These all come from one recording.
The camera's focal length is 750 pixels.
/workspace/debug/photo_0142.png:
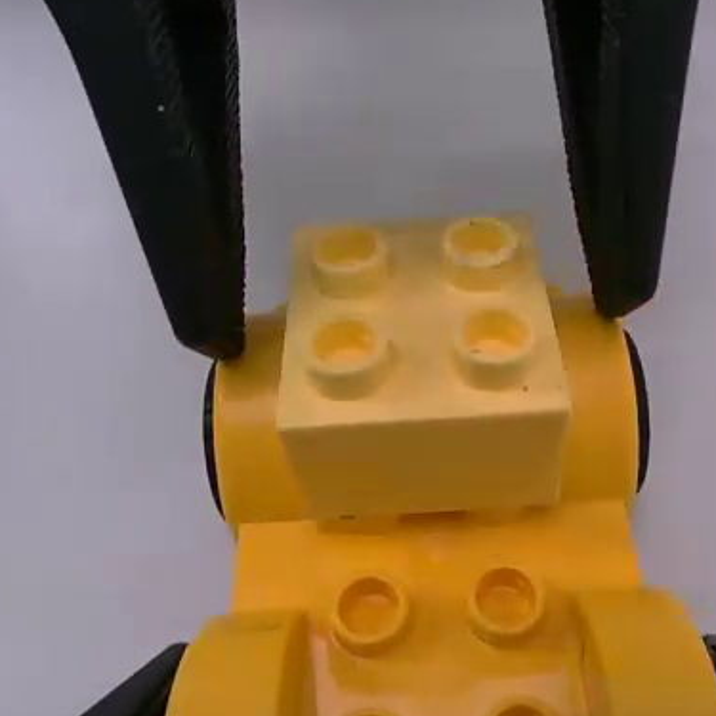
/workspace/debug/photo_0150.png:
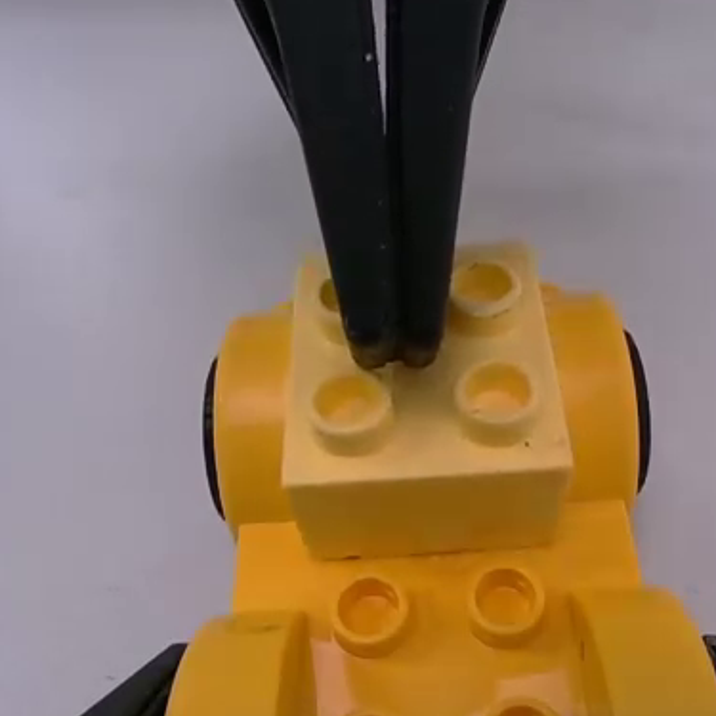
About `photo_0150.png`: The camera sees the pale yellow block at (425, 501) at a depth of 8.7 cm.
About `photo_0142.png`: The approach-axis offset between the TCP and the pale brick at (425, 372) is 0.9 cm.
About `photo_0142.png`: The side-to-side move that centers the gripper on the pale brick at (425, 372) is 0.3 cm left.
